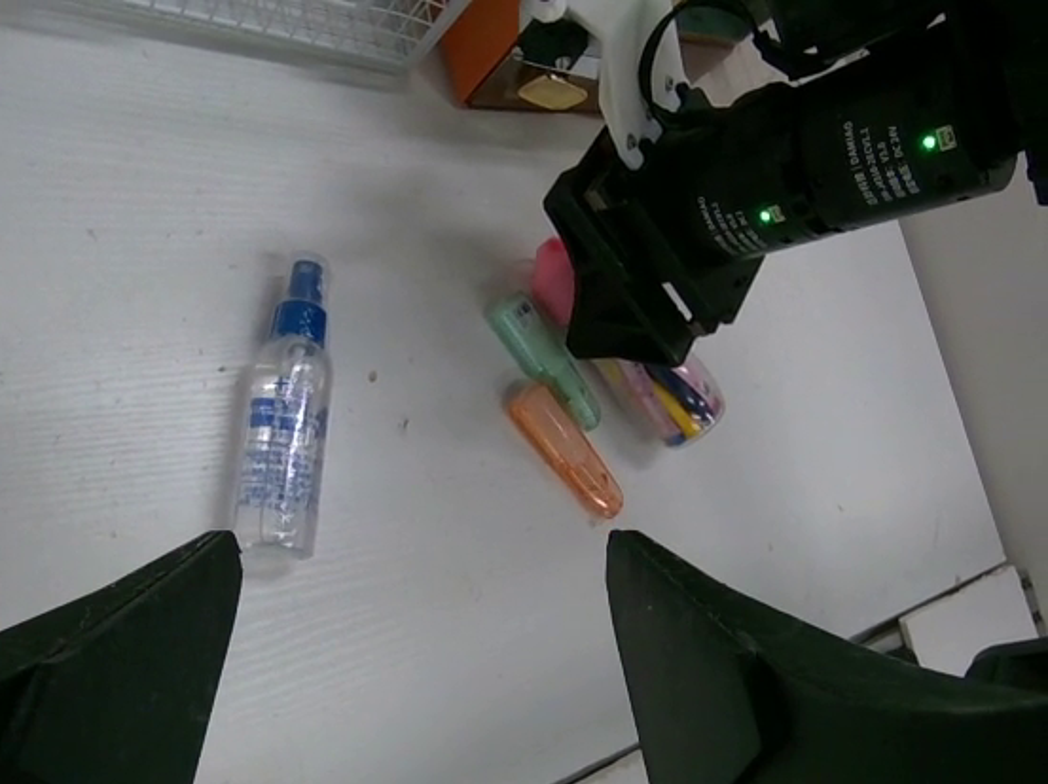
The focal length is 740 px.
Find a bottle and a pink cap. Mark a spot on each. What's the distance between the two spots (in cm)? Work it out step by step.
Bottle: pixel (292, 370), depth ≈ 30.1 cm
Pink cap: pixel (552, 283), depth ≈ 39.3 cm
Offset across the image ≈ 13.2 cm
Depth offset = 39.3 - 30.1 = 9.2 cm
Total distance = √(offset across the image² + depth offset²) = √(13.2² + 9.2²) = 16.1 cm
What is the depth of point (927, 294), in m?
0.66
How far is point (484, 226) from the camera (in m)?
0.41
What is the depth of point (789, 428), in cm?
51.3
